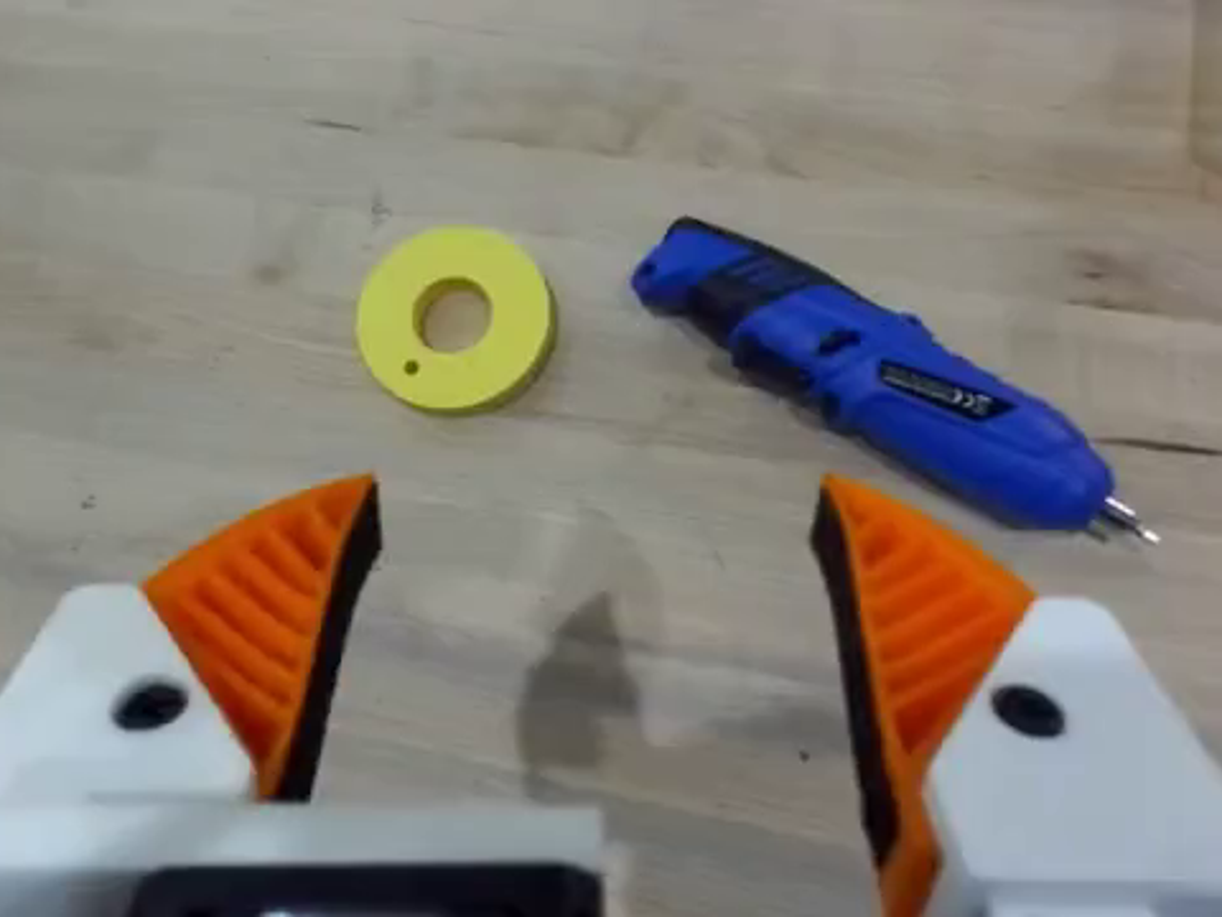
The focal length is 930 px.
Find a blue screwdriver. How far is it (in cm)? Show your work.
Position in the image: (841, 352)
Endpoints: (654, 249), (1138, 520)
Size in pixels = √((1138 − 654)² + (520 − 249)²) = 555 px
True size ≈ 23.0 cm
Depth = focal length × true size / size in pixels = 930 × 23.0 / 555 = 38.5 cm
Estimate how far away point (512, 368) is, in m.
0.414
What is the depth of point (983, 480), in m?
0.365
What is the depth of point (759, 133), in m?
0.450
